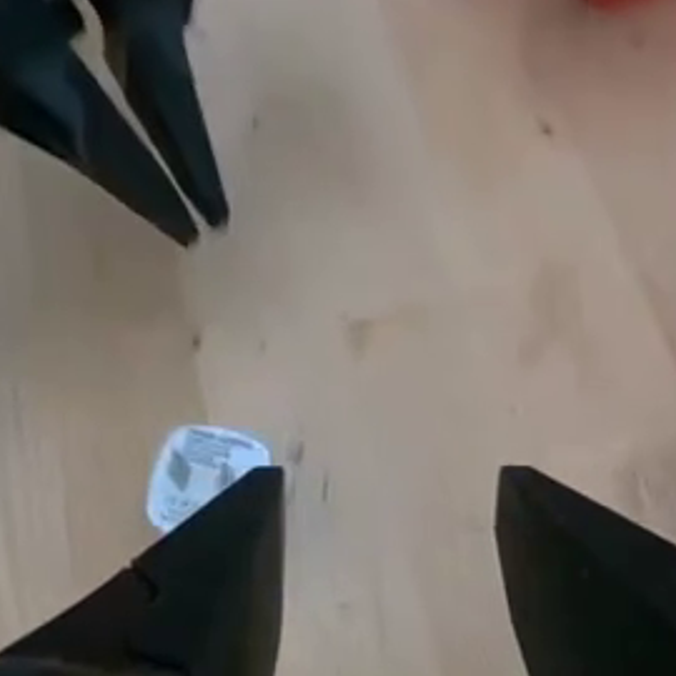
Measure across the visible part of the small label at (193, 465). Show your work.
Physical span ≈ 2.9 cm
Edge pixels: (145, 498), (243, 432)
Span in the image = √((243 - 145)² + (498 - 432)²) = 118 px
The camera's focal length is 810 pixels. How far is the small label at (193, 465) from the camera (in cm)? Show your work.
Depth = focal length × physical span / span in the image = 810 × 2.9 / 118 = 19.9 cm
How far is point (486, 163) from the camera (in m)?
0.272
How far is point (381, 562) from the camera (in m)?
0.227
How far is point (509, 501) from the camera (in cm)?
10.0
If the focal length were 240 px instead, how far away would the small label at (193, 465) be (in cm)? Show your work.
Depth = focal length × physical span / span in the image = 240 × 2.9 / 118 = 5.9 cm
